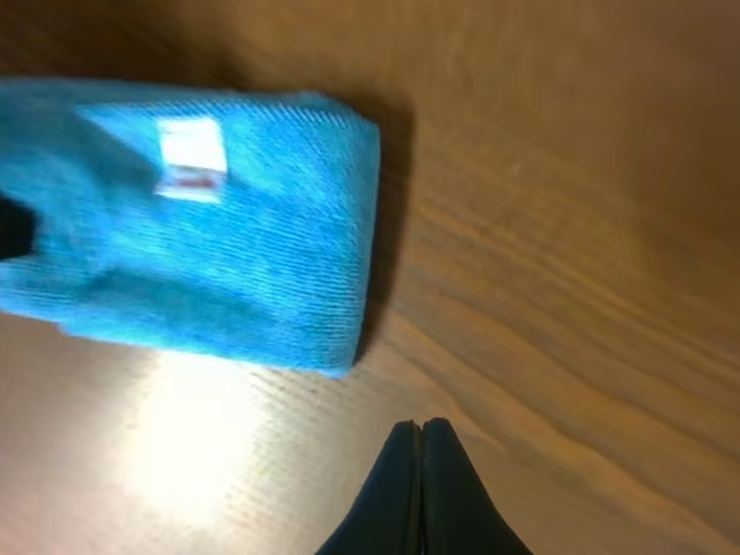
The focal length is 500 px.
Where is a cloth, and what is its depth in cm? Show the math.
Pixel: (228, 278)
Edges: (154, 346), (176, 88)
Span in the image = √((176 - 154)² + (346 - 88)²) = 259 px
Real span ≈ 10.8 cm
Distance from the camera = focal length × real span / span in the image = 500 × 10.8 / 259 = 20.8 cm
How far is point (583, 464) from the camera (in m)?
0.229
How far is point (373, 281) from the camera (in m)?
0.231
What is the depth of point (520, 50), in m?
0.217
